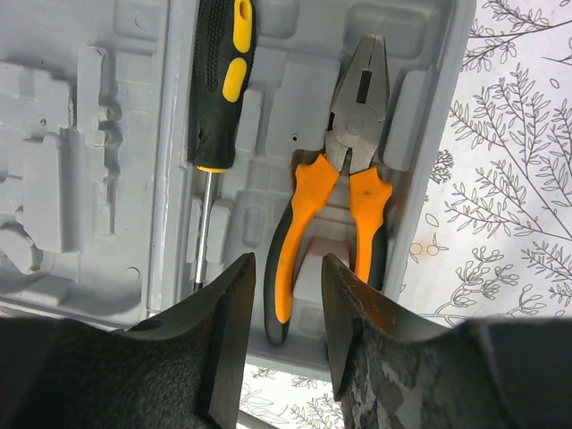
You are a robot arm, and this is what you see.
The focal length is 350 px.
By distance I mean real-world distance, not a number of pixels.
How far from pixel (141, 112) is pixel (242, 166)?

6.2 centimeters

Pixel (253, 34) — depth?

15.4 centimeters

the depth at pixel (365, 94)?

15.1 centimeters

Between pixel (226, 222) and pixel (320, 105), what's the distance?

7.5 centimeters

